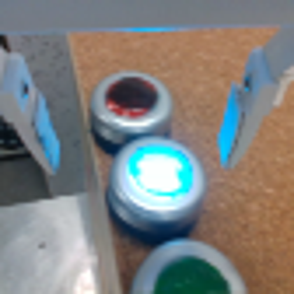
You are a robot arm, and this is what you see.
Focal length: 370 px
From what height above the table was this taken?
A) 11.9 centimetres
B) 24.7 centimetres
B)
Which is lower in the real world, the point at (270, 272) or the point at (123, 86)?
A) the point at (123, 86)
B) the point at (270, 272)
B)
